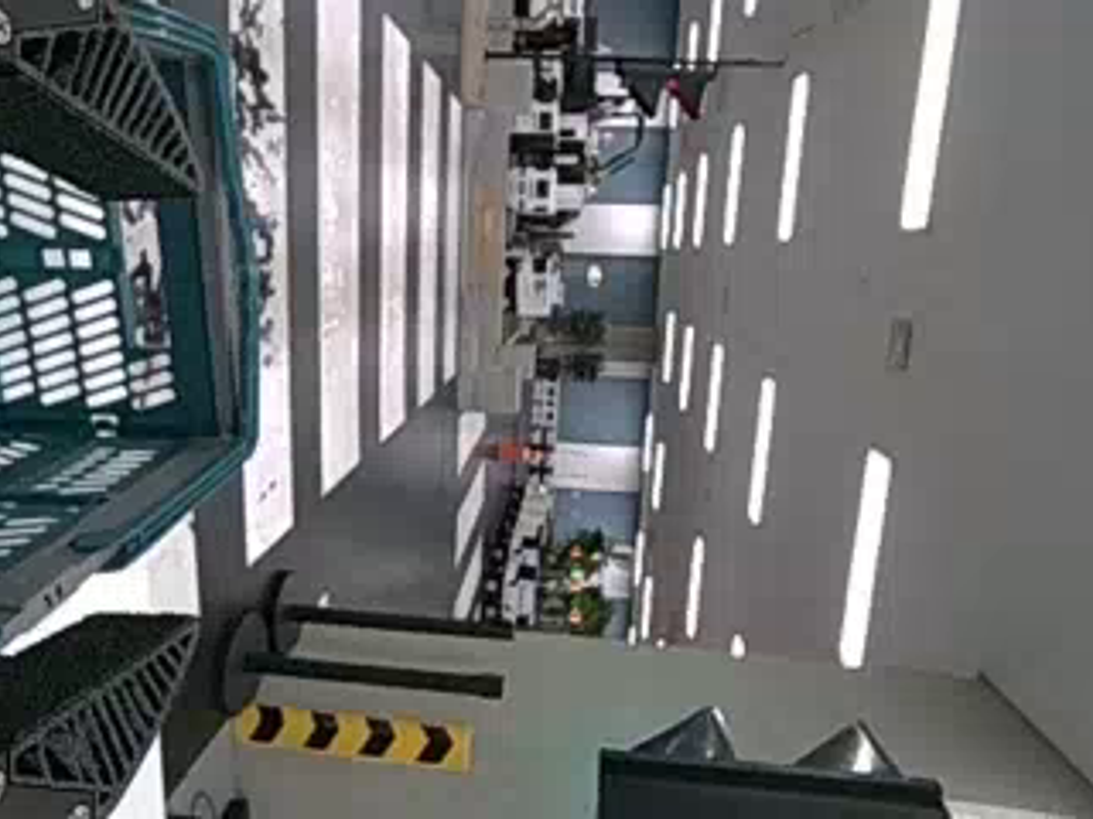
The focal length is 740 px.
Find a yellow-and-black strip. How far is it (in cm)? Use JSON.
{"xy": [360, 738], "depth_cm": 238.2}
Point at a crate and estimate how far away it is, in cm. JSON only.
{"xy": [35, 435], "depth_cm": 39.0}
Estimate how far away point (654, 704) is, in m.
2.615
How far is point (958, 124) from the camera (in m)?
3.294
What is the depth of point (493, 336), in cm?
739.3
